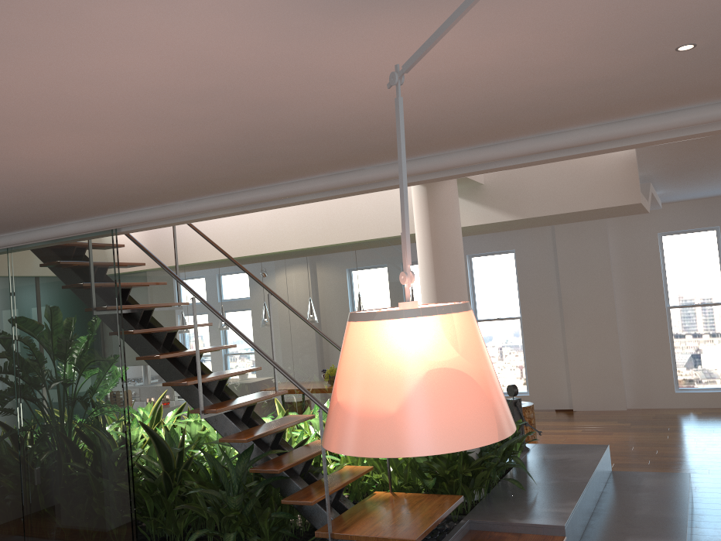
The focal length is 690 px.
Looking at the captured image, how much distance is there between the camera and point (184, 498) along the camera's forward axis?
4399mm

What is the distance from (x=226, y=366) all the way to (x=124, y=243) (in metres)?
1.71

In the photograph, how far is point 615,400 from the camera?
9.31 meters

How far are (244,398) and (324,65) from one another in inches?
118

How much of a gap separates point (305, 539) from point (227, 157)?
98.4 inches

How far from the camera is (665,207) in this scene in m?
9.16

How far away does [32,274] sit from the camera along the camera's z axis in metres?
4.30

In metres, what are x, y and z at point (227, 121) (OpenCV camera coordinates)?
(-0.43, -0.49, 2.23)

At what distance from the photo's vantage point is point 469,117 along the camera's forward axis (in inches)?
96.2

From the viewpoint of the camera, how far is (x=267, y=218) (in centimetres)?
631

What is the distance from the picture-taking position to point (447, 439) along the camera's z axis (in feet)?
3.62

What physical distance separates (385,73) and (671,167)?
509 centimetres

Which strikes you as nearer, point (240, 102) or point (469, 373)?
point (469, 373)

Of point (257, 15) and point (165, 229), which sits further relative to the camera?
point (165, 229)

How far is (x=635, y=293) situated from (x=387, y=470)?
6009 mm

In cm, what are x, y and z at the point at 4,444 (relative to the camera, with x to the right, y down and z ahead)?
(-230, 112, 441)

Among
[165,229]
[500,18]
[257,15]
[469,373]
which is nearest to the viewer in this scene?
[469,373]

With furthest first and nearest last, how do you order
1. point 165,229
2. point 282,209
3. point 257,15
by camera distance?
point 165,229
point 282,209
point 257,15

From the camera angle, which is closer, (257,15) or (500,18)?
(257,15)

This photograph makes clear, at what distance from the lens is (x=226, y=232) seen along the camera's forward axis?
6.51 metres

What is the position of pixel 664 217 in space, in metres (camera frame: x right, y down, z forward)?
(4.06, -0.70, 9.16)

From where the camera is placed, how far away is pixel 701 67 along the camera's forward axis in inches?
82.7

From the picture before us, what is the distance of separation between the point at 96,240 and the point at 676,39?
10.9 ft
